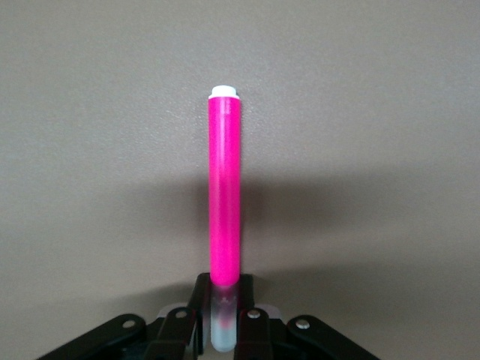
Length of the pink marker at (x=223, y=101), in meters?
0.094 m
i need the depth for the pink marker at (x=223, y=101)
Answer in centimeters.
12.7 cm
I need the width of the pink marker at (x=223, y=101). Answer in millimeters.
14 mm
